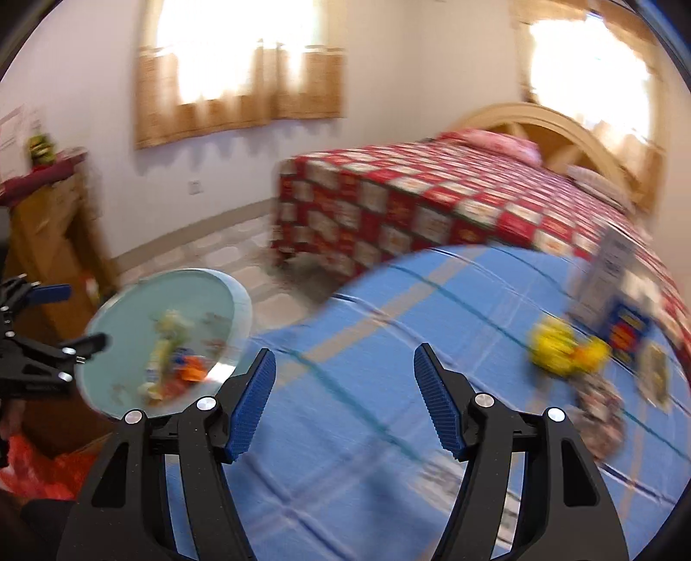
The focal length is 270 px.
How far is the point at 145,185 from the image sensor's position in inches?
47.09

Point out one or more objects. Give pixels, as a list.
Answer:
- white carton (605, 276)

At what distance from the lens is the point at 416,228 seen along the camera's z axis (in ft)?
2.201

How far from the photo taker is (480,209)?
543 mm

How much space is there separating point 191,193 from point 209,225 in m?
0.277

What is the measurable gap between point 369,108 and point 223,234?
1.747 metres

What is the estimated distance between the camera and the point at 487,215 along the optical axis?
527 mm

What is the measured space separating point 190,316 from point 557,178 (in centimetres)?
224.3

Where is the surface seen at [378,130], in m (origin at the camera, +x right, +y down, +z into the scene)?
(0.364, -1.522, 2.326)

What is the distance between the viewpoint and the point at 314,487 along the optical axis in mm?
117

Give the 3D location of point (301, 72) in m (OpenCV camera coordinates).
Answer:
(-0.291, -1.502, 1.449)

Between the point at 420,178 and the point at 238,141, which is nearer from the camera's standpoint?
the point at 420,178

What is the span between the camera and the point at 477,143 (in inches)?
64.69

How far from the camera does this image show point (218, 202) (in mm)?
1643

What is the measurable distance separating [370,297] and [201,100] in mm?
1585

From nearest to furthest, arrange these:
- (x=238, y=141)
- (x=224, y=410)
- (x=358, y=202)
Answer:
(x=224, y=410), (x=358, y=202), (x=238, y=141)

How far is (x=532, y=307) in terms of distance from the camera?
0.257m

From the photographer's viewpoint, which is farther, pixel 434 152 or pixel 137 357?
pixel 434 152
